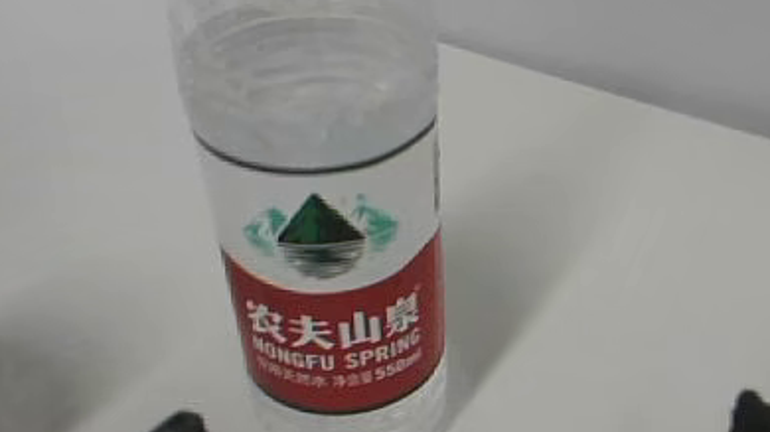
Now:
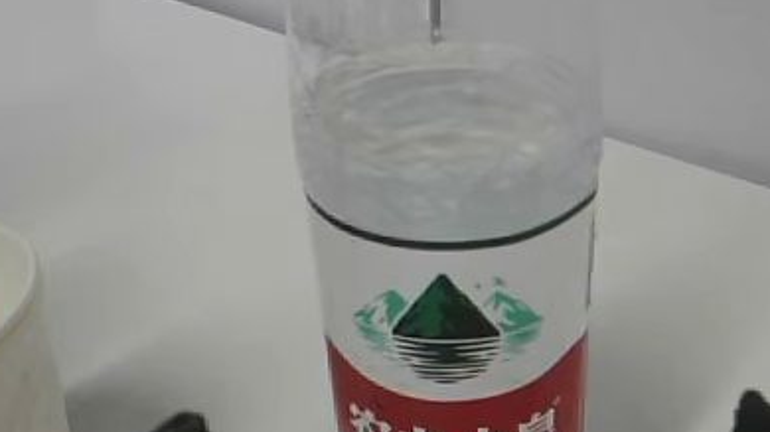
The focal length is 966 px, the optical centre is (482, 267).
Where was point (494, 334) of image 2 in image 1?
[360, 237]
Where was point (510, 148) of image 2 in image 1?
[361, 89]
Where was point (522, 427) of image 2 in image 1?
[390, 309]
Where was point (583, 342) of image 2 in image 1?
[436, 238]
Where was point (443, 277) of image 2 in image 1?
[315, 195]
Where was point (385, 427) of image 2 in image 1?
[278, 317]
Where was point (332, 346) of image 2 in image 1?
[227, 255]
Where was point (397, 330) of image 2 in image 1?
[281, 239]
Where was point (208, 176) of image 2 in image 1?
[89, 101]
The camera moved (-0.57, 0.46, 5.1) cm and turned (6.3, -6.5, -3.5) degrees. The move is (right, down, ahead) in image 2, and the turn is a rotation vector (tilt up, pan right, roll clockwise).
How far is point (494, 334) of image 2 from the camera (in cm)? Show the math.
Match in image 1: (360, 237)
Lens distortion: small
Corrected for the turn = (360, 237) rotated by (-6.3, 6.5, 3.5) degrees = (469, 339)
Disparity in x = 469 − 494 = -25 px
Pixels from centre = 469 − 482 = -13 px
Depth = (focal length × move right − pixels from centre × move ahead) ÷ disparity = (966 × (-0.57) − (-13) × 5.1) ÷ (-25) = (-550.62 − (-66.3)) ÷ (-25) = -484.32 ÷ (-25) = 19.4 cm
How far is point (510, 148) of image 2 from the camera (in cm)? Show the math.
Match in image 1: (361, 89)
Lens distortion: small
Corrected for the turn = (361, 89) rotated by (-6.3, 6.5, 3.5) degrees = (480, 194)
Disparity in y = 194 − 148 = 46 px
Pixels from centre = 194 − 267 = -73 px
Depth = (focal length × move down − pixels from centre × move ahead) ÷ disparity = (966 × 0.46 − (-73) × 5.1) ÷ 46 = (444.36 − (-372.3)) ÷ 46 = 816.66 ÷ 46 = 17.8 cm
